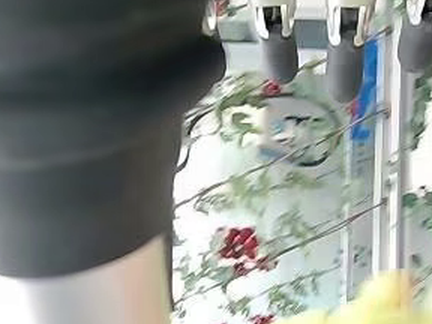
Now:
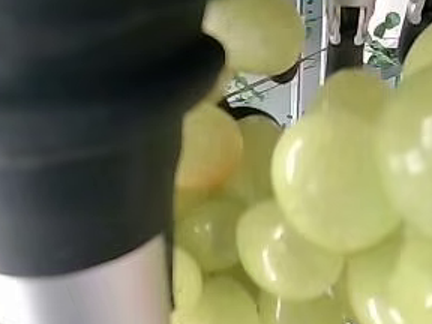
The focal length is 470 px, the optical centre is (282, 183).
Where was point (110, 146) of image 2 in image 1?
on the gripper
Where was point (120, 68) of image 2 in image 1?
on the gripper
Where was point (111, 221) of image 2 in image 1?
on the gripper
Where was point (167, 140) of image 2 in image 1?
on the gripper
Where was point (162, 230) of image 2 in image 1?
on the gripper
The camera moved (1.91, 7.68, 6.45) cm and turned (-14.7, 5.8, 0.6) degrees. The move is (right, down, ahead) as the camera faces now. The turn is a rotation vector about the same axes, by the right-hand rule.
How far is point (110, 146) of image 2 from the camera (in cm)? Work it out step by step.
Match in image 1: it moves with the camera, so can't triangulate
Depth by eye ≈ 6.0 cm
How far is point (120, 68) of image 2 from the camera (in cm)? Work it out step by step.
Match in image 1: it moves with the camera, so can't triangulate
Depth by eye ≈ 5.7 cm
